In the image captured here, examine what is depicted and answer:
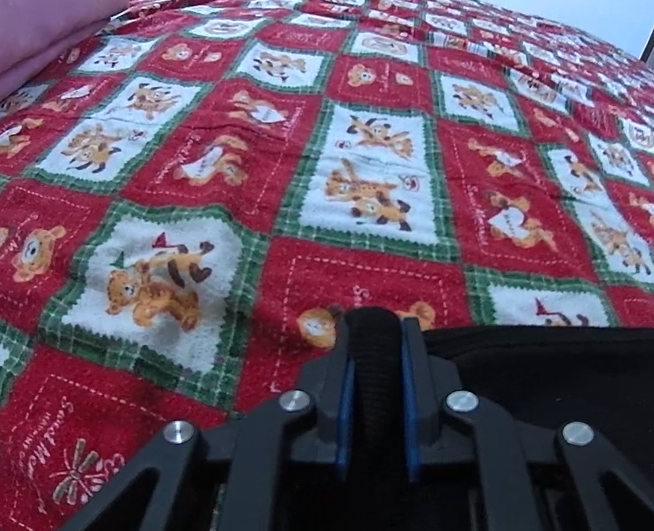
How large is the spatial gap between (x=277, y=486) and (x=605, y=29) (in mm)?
2608

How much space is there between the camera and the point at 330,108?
278 mm

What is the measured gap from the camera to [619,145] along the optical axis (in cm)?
34.1

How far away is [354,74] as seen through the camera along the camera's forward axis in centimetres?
32.2

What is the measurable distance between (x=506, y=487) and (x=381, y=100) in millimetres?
302

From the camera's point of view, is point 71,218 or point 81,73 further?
point 81,73

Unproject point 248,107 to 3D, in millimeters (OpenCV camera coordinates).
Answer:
(-62, -117, 264)

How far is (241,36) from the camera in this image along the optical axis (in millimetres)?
358

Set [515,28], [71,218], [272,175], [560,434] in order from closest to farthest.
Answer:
[560,434], [71,218], [272,175], [515,28]

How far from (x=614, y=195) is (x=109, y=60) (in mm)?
528

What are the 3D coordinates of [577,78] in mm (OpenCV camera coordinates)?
(430, -324, 491)

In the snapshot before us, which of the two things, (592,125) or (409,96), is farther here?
(592,125)

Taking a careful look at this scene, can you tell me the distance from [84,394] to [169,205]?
106 millimetres

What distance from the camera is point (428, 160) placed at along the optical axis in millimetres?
246

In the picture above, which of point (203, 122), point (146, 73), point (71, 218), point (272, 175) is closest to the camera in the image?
point (71, 218)

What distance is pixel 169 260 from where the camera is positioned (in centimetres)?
16.1

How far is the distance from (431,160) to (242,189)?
0.130 m

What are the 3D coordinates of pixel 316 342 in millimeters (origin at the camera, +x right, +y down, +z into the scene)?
(-4, 30, 147)

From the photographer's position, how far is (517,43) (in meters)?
0.550

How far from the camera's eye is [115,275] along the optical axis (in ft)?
0.500

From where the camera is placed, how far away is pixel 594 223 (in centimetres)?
22.7

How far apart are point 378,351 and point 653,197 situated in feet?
1.244
